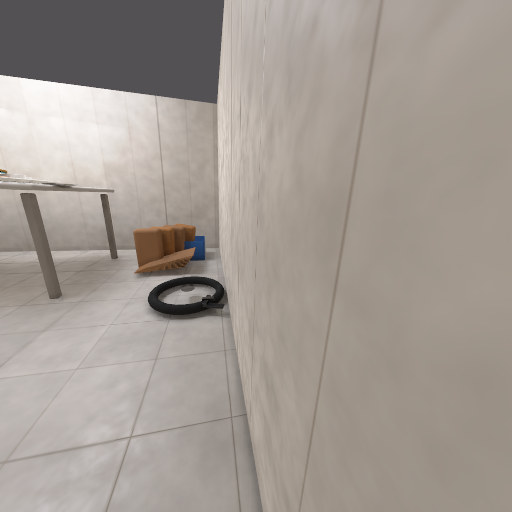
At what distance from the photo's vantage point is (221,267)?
2027 millimetres

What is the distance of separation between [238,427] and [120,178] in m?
2.661

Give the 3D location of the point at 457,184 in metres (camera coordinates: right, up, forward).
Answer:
(0.082, 0.029, 0.082)

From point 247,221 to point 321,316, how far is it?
1.356ft

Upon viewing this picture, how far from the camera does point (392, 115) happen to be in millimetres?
110

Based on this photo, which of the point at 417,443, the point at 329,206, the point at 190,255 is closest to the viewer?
the point at 417,443

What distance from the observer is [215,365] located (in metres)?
0.857

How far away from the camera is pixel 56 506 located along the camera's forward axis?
46.0cm

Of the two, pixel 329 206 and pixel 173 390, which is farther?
pixel 173 390

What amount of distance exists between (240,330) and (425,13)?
2.639 ft

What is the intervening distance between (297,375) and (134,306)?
133.0cm

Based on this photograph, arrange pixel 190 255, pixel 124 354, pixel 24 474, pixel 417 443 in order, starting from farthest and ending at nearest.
1. pixel 190 255
2. pixel 124 354
3. pixel 24 474
4. pixel 417 443

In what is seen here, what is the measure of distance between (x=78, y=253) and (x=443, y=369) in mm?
3070

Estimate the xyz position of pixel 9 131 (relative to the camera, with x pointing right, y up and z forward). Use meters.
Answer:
(-2.450, 1.238, 1.994)

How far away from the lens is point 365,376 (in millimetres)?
135

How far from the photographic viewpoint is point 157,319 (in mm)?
1154

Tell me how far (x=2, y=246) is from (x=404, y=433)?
3.627 meters

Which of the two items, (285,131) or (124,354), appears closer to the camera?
(285,131)

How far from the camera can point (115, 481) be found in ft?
1.649

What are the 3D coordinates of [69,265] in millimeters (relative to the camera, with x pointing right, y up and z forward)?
(-1793, -91, 1929)

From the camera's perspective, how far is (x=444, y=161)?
0.284ft

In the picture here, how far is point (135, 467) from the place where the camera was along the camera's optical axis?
0.530m

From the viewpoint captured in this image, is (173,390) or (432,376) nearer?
(432,376)
